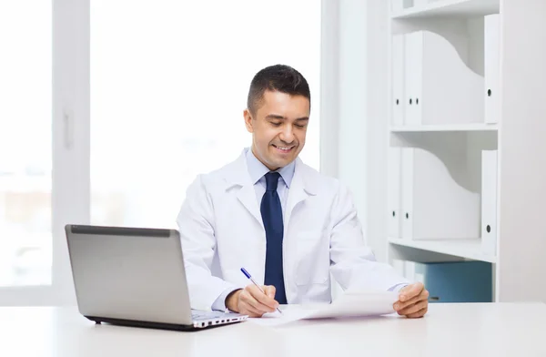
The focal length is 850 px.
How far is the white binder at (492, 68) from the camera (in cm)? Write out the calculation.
Edge pixels: (492, 14), (492, 123)
True size ≈ 33.7 cm
Apparent size = 123 - 14 = 109 px
Depth = focal length × true size / apparent size = 850 × 33.7 / 109 = 262.8 cm
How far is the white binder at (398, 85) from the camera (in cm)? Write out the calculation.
Edge pixels: (398, 34), (397, 125)
True size ≈ 34.0 cm
Apparent size = √((398 - 397)² + (125 - 34)²) = 91 px
Depth = focal length × true size / apparent size = 850 × 34.0 / 91 = 317.6 cm
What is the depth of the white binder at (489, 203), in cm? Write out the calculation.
Edge pixels: (489, 150), (489, 254)
True size ≈ 32.5 cm
Apparent size = 254 - 150 = 104 px
Depth = focal length × true size / apparent size = 850 × 32.5 / 104 = 265.6 cm
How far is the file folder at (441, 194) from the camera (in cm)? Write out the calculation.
Edge pixels: (427, 150), (427, 239)
True size ≈ 32.8 cm
Apparent size = 239 - 150 = 89 px
Depth = focal length × true size / apparent size = 850 × 32.8 / 89 = 313.3 cm
